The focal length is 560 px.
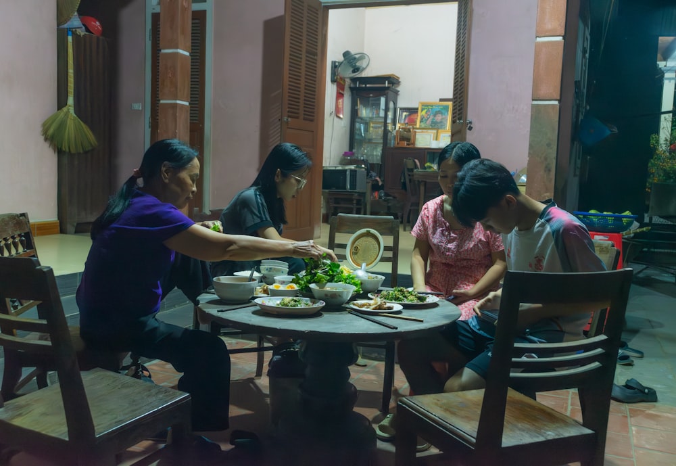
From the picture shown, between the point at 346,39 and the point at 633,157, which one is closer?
the point at 633,157

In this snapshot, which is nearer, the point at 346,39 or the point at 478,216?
the point at 478,216

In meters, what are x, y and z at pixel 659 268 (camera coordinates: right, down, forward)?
(4.05, 0.45, 7.08)

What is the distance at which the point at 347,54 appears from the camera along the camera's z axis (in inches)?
399

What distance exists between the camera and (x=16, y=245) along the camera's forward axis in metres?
2.32

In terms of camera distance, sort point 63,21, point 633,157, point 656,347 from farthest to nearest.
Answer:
point 633,157 > point 63,21 > point 656,347

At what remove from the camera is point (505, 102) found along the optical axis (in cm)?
588

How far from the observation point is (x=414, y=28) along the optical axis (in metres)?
11.0

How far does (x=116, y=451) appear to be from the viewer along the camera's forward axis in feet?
4.57

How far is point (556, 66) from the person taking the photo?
13.2ft

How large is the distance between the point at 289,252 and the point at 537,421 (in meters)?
0.96

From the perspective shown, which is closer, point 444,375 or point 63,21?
point 444,375

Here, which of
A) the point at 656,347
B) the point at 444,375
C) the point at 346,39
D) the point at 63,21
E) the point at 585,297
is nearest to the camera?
the point at 585,297

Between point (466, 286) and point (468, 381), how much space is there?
88 centimetres

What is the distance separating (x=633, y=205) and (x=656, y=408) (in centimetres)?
680

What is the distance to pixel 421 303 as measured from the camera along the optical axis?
1.94 meters

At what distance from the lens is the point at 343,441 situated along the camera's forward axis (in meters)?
2.06

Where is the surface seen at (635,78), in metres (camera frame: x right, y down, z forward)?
(4.50, -2.35, 8.51)

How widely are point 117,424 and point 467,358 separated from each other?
1.28 metres

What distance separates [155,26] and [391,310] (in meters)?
6.38

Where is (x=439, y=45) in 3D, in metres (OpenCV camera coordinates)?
(1.96, -3.63, 10.90)

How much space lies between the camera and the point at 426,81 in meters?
11.0

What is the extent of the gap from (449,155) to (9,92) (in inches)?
205
